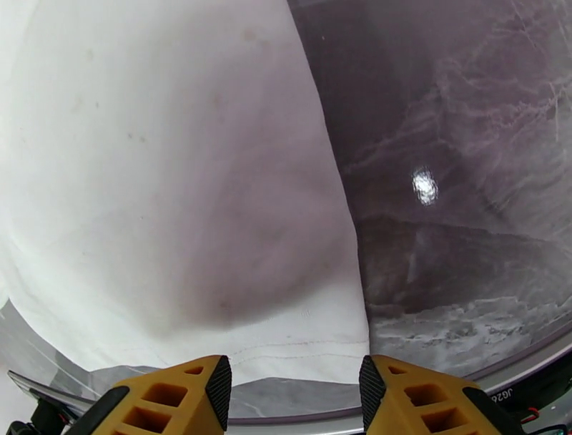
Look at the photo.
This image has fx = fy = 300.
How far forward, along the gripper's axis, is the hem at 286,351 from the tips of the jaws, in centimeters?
Estimated 2.1 centimeters.

